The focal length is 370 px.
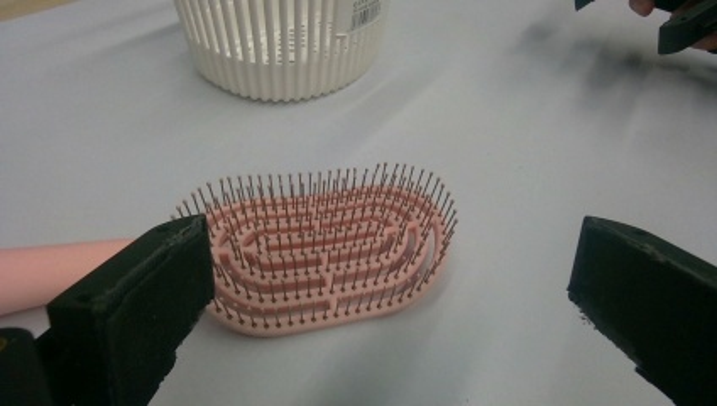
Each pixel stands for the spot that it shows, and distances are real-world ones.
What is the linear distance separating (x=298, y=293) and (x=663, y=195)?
0.249 m

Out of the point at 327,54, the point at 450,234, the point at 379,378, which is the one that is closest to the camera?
the point at 379,378

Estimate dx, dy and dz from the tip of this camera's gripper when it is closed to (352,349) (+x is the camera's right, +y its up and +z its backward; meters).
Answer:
(-0.012, -0.055, -0.044)

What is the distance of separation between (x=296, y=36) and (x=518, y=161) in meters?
0.162

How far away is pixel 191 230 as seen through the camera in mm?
79

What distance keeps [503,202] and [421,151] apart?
6.0 centimetres

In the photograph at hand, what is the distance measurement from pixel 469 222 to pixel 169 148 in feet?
0.588

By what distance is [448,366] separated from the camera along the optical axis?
15.8 cm

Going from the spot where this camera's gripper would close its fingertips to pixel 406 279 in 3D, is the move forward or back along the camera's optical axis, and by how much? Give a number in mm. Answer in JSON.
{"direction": "forward", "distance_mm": 57}

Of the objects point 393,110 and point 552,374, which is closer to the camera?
point 552,374

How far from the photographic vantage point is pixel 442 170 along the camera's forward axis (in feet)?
0.759

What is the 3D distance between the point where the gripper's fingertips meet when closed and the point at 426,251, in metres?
0.079

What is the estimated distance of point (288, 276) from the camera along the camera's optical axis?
162 millimetres

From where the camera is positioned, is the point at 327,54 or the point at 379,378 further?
the point at 327,54

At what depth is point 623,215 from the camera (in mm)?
227

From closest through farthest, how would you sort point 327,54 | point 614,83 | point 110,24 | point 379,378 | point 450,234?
point 379,378
point 450,234
point 327,54
point 110,24
point 614,83

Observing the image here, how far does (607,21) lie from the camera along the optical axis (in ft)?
1.349

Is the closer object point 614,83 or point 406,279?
point 406,279

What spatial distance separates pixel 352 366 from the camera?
0.153 metres

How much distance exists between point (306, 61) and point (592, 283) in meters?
0.200

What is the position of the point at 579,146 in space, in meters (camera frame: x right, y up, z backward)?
(0.160, 0.041, -0.265)

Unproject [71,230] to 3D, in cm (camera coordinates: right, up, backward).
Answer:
(-13.8, -1.3, -17.5)

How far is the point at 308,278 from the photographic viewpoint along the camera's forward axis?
163 mm

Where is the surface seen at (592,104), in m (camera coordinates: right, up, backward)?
(0.194, 0.082, -0.303)

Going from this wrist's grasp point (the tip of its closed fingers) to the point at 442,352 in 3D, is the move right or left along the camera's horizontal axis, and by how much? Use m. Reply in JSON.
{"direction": "right", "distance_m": 0.027}

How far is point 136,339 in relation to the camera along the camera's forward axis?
60 mm

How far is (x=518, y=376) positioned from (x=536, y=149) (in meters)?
0.159
